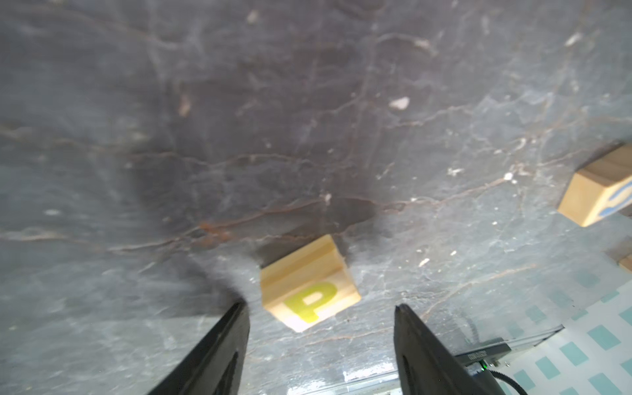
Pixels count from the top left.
Camera-wise, the spot at pixel (565, 59) or the spot at pixel (442, 236), which is closer? spot at pixel (565, 59)
Where along the depth axis is the spot at pixel (331, 254), counting from the camera? (in centimetres) Number only. 7.7
Is the spot at pixel (270, 68) more than 6.9 centimeters from where the picture was taken? (Y/N) N
Distance of the spot at pixel (412, 91) from camera < 3 centimeters? (Y/N) N
I want to know how far the spot at pixel (484, 272) is from the camera. (in centimetres) Number only. 15.2
What distance is the spot at pixel (411, 118) from the camera at? (in centimetres) Number only. 6.6
